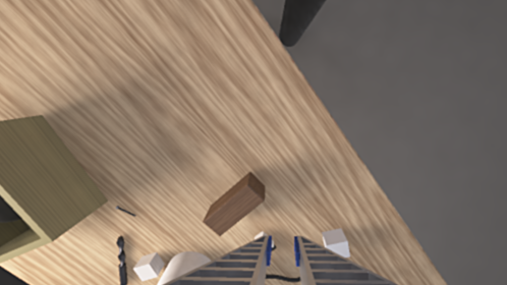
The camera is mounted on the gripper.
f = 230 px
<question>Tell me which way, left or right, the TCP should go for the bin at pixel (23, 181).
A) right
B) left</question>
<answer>B) left</answer>
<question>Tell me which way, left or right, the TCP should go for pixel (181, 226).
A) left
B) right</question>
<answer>A) left</answer>
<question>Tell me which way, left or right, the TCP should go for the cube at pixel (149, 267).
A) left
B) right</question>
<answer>A) left</answer>
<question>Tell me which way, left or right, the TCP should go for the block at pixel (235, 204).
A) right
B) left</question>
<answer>B) left</answer>
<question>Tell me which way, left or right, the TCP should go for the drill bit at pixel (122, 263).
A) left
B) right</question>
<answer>A) left</answer>
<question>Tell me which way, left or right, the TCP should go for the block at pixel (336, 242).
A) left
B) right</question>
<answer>B) right</answer>
